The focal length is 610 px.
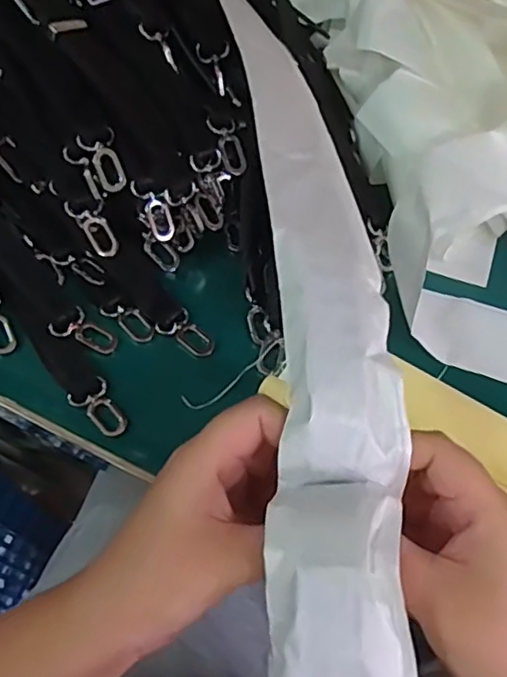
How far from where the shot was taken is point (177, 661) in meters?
0.410

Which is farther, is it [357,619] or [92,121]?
[92,121]

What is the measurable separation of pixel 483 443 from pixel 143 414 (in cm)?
22.5

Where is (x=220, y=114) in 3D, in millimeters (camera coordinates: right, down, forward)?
(-23, -158, 436)

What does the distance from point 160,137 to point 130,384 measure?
0.556ft

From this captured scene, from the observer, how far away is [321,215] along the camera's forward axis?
0.301 meters

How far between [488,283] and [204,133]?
23.9cm

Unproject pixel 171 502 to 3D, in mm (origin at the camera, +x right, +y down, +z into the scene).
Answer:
(-34, 68, 252)

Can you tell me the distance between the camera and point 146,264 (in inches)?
17.60

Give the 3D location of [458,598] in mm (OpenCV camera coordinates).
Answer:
(81, 103, 237)

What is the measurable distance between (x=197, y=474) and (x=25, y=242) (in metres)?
0.264

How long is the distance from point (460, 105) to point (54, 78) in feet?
0.961

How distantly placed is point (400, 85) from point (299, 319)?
282 mm

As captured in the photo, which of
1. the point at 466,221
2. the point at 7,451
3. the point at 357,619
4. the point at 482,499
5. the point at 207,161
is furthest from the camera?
the point at 7,451

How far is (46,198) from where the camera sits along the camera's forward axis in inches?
17.28

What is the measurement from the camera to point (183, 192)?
1.400 ft

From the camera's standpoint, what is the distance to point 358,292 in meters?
0.277

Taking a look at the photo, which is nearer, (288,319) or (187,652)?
(288,319)

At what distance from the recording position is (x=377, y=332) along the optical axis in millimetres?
275

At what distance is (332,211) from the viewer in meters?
0.309

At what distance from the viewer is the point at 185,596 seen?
9.49 inches

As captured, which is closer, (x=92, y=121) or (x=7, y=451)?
(x=92, y=121)

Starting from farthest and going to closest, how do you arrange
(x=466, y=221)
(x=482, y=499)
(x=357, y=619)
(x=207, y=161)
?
(x=207, y=161) → (x=466, y=221) → (x=482, y=499) → (x=357, y=619)
